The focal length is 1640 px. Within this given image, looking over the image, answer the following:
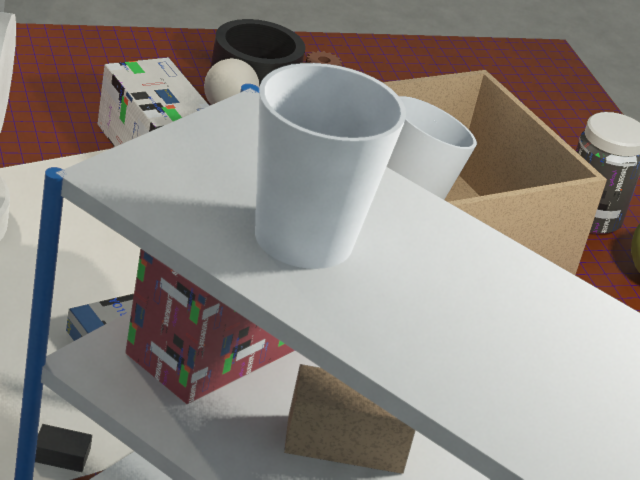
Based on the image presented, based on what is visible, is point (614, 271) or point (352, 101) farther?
point (614, 271)

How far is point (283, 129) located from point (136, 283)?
209mm

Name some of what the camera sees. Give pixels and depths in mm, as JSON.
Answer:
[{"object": "ball", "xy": [228, 79], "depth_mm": 1660}, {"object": "cup", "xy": [318, 169], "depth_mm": 906}]

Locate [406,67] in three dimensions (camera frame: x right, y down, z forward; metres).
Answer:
(0.098, -0.195, 1.852)

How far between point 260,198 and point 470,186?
2.416ft

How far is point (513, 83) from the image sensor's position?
1.867 meters

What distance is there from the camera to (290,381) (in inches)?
43.43

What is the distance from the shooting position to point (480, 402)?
88.2 cm

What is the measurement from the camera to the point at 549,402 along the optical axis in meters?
0.893

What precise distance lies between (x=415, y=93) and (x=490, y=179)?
122 millimetres

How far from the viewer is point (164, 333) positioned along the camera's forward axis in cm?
105.7

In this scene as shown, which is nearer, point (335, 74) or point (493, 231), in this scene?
point (335, 74)

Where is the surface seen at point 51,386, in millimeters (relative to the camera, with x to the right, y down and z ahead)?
(-175, 96, 1071)

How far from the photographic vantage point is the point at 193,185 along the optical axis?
1006 millimetres

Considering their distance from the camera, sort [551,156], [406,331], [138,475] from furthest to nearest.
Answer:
[551,156] > [138,475] > [406,331]

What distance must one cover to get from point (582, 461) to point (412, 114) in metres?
0.717

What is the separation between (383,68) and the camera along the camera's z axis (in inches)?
72.45

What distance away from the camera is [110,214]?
0.971 meters
